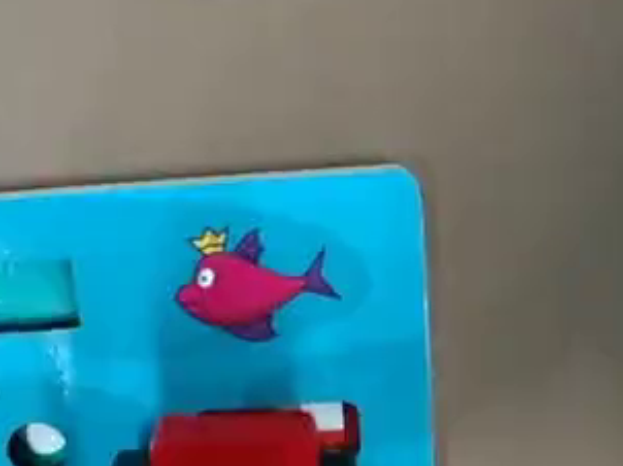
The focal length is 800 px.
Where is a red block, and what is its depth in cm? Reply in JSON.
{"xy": [215, 454], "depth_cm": 14.7}
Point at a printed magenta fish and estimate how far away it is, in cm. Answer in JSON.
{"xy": [234, 293], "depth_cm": 15.7}
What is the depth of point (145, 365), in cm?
16.0
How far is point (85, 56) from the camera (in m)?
0.151
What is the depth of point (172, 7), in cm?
15.0
